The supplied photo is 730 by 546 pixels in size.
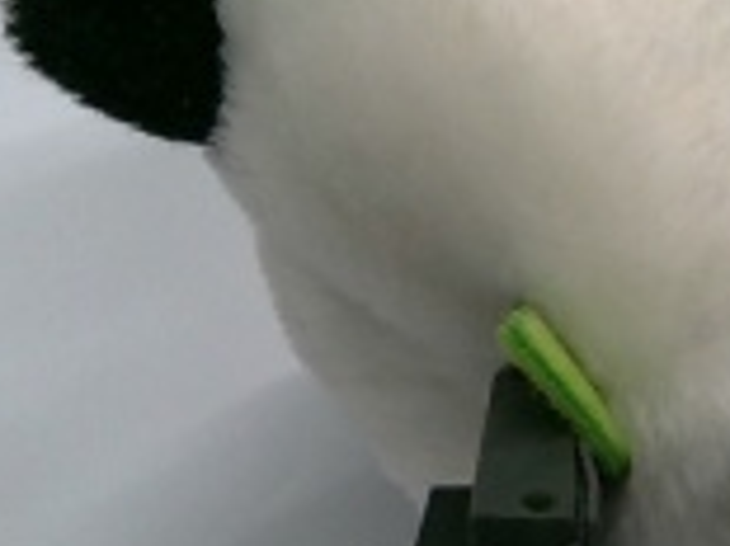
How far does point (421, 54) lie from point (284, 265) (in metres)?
0.030

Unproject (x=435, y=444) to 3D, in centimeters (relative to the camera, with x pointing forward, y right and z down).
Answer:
(13.3, 0.9, 2.2)

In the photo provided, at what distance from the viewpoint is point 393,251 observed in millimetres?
101

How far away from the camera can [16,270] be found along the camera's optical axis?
0.224 m

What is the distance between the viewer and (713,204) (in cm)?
9.8

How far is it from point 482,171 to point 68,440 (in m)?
0.120

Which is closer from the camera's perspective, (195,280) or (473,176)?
(473,176)

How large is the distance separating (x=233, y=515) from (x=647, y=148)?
117 millimetres

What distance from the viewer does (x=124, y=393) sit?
20.5 cm

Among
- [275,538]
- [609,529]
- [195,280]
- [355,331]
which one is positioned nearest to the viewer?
[609,529]

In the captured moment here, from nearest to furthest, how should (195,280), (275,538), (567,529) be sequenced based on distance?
(567,529)
(275,538)
(195,280)

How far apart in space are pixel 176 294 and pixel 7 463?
1.90 inches

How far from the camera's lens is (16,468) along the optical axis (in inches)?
7.56

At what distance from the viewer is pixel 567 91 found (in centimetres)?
9.9

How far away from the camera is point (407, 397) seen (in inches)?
5.03

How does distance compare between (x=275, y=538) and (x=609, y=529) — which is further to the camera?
(x=275, y=538)

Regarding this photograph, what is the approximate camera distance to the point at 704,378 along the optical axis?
0.282ft

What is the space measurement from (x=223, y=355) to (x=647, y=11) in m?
0.134

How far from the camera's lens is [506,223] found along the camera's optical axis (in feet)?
0.296

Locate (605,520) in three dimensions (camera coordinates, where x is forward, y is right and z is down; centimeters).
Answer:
(9.4, 2.3, 2.4)

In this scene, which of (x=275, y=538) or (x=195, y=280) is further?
(x=195, y=280)

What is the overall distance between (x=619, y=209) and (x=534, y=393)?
0.020 m

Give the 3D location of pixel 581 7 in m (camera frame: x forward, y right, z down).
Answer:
(0.097, 0.021, -0.025)
